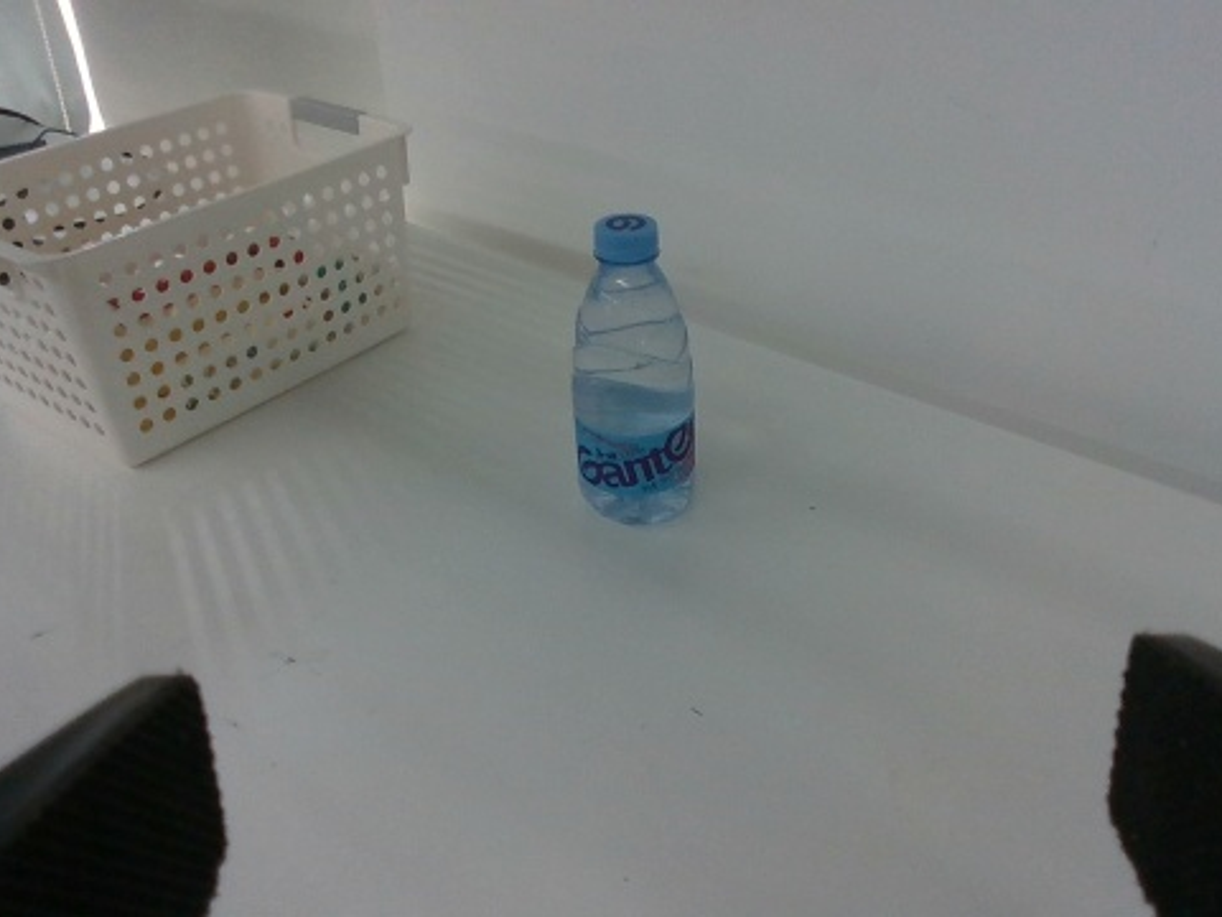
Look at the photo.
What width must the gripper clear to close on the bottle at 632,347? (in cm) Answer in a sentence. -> The width across the bottle at 632,347 works out to 6.1 cm.
